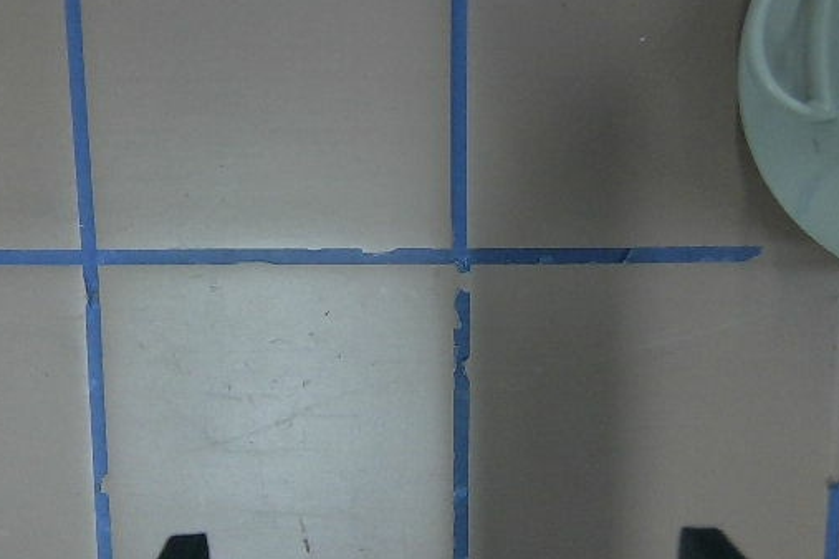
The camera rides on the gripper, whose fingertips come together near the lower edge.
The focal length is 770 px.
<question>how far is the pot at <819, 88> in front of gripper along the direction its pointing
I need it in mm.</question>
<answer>Around 199 millimeters</answer>
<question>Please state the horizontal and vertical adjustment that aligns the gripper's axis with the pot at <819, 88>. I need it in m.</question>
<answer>0.184 meters right, 0.119 meters up</answer>
